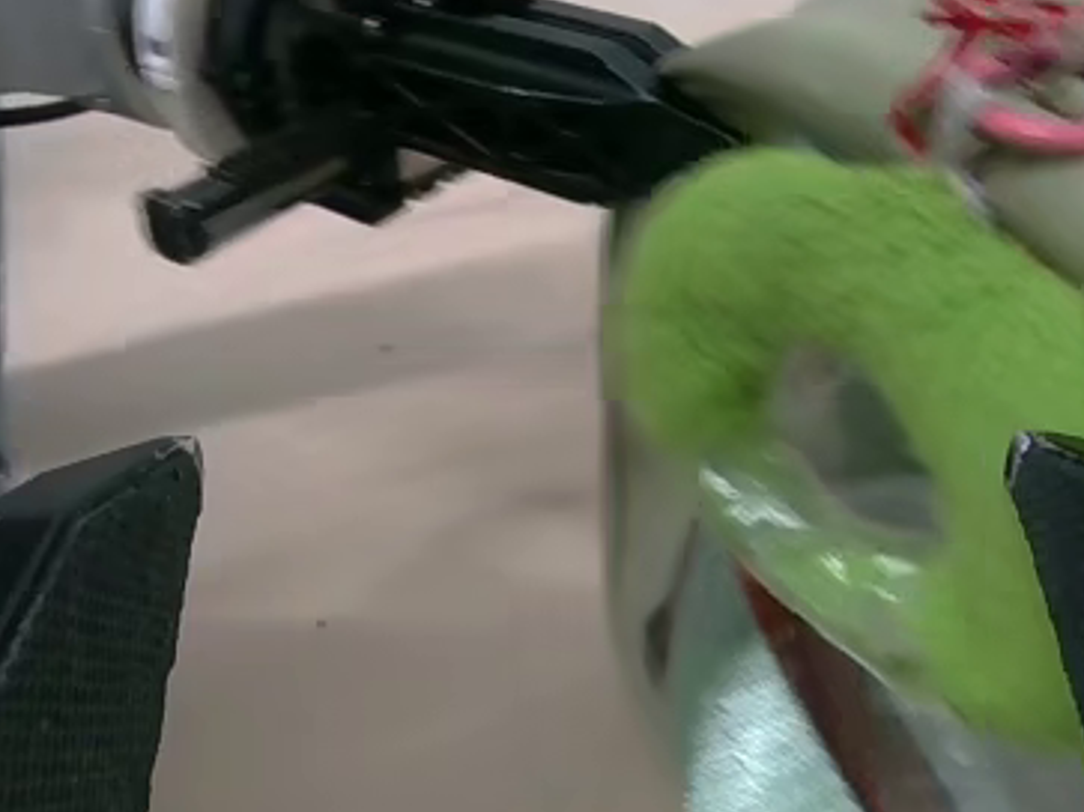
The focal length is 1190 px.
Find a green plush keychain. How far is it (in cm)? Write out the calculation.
Location: (783, 249)
Edges: (769, 590), (1046, 269)
Apparent size = √((1046 - 769)² + (590 - 269)²) = 424 px
Real size ≈ 4.5 cm
Depth = focal length × real size / apparent size = 1190 × 4.5 / 424 = 12.6 cm
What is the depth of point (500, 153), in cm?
20.5
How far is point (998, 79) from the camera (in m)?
0.141
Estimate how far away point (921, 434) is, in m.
0.120
